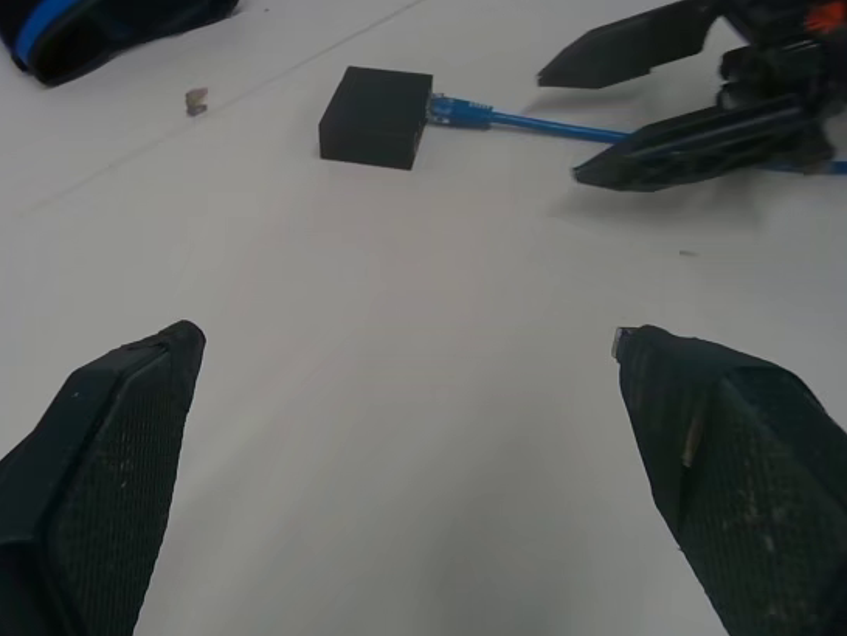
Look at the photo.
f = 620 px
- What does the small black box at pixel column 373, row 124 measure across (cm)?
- About 4.5 cm
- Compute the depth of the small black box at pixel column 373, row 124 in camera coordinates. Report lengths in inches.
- About 10.5 in
